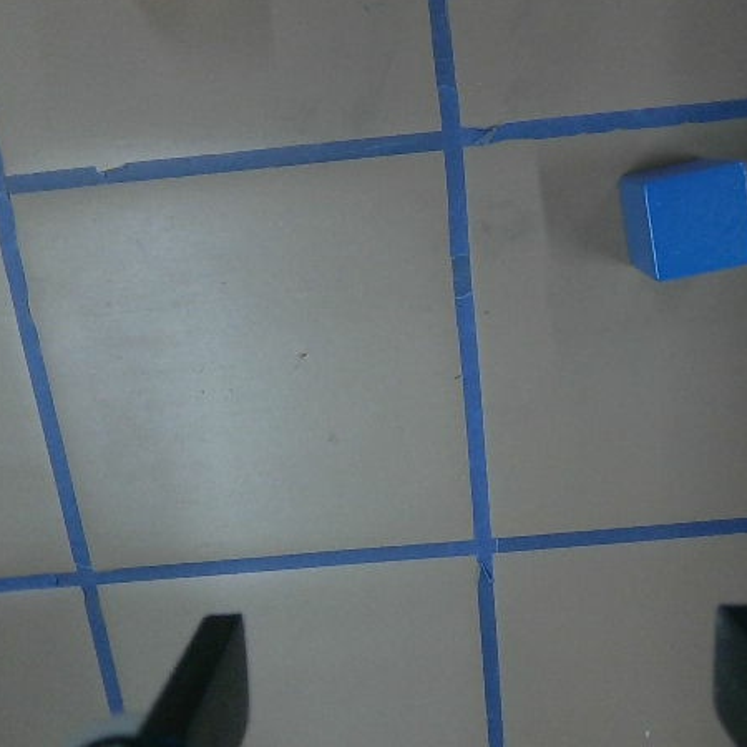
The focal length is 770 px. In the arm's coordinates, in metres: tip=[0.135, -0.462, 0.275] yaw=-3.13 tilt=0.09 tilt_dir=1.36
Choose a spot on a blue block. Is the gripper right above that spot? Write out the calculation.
Blue block: at (688, 218)
Spot straight below the gripper: (449, 353)
Offset right in the image: about 0.113 m
Offset up in the image: about 0.074 m
Image right, in the arm's axes = (cos(yaw), sin(yaw)) = (cos(-3.13), sin(-3.13)) = (-1.000, -0.012)
Image up, in the arm's axes = (-sin(yaw), cos(yaw)) = (0.012, -1.000)
Move = offset right * image right + offset up * image up = 0.113 * (-1.000, -0.012) + 0.074 * (0.012, -1.000) = (-0.112, -0.075) m
Goal = tip + move = (0.135, -0.462) + (-0.112, -0.075) = (0.023, -0.537) m
Distance to move = sqrt((-0.112)^2 + (-0.075)^2) = 0.135 m
Lined up (within 0.02 m)? 0.135 >= 0.02, so no
